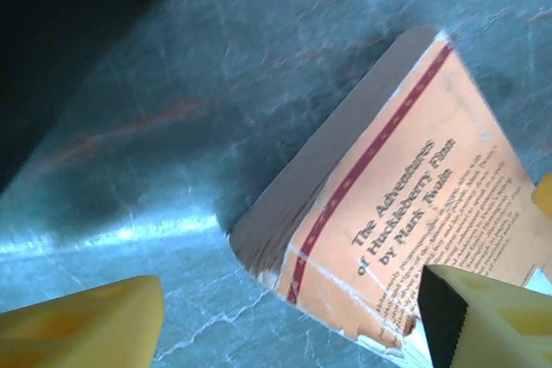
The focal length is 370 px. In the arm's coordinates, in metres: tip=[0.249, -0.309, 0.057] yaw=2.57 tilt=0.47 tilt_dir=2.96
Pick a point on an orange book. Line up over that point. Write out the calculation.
Orange book: at (410, 181)
Going straight down, the gripper lands at: (253, 236)
Gap right in the picture ≈ 0.058 m
Gap up in the picture ≈ 0.012 m
Picture right, in the arm's axes = (cos(yaw), sin(yaw)) = (cos(2.57), sin(2.57)) = (-0.841, 0.541)
Picture up, in the arm's axes = (-sin(yaw), cos(yaw)) = (-0.541, -0.841)
Move = gap right * picture right + gap up * picture up = 0.058 * (-0.841, 0.541) + 0.012 * (-0.541, -0.841) = (-0.055, 0.021) m
Target = tip + move = (0.249, -0.309) + (-0.055, 0.021) = (0.194, -0.288) m
Distance to move = sqrt((-0.055)^2 + 0.021^2) = 0.059 m
Already lined up (within 0.02 m)? 0.059 >= 0.02, so no
